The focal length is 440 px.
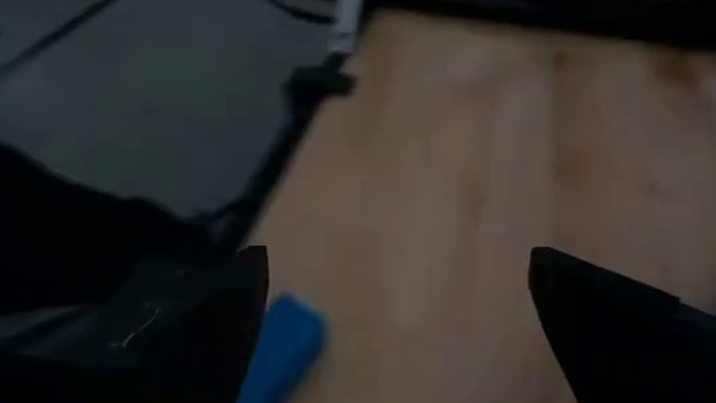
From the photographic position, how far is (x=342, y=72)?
0.42 m

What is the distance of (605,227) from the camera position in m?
0.30

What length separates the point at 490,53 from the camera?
0.45m

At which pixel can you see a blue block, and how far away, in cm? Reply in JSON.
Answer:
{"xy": [278, 348], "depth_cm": 22.0}

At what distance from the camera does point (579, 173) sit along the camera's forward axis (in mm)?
335

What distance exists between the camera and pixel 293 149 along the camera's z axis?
0.35 m

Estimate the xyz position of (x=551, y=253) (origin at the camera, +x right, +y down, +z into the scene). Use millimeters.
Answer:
(44, 12, 101)

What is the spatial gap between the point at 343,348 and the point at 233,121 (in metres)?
0.22

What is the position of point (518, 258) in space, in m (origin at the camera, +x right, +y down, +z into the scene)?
(0.104, 0.037, 0.286)

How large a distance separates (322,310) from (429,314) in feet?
0.21

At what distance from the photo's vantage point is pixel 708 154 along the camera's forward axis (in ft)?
1.14

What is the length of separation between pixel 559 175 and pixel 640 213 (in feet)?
0.20

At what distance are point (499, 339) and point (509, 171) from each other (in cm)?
13.8

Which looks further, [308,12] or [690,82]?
[308,12]

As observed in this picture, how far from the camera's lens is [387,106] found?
15.31 inches

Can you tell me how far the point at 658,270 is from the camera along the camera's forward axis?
0.28 metres

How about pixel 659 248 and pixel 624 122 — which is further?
pixel 624 122

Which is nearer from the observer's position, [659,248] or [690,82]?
[659,248]
